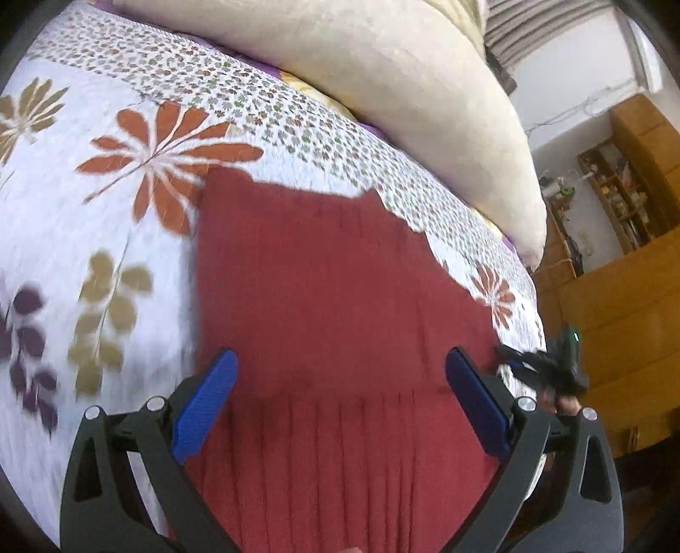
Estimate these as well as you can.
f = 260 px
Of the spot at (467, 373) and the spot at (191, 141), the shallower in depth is the spot at (467, 373).
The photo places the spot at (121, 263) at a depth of 0.123 meters.
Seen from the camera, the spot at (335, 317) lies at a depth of 0.213 meters.
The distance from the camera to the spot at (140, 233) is 0.139 meters.
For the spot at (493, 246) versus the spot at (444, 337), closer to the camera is the spot at (444, 337).
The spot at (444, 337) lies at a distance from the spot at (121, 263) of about 0.347 meters.
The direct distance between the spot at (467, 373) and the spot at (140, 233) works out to 0.207 meters.
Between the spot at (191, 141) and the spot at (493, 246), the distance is 0.680 meters.
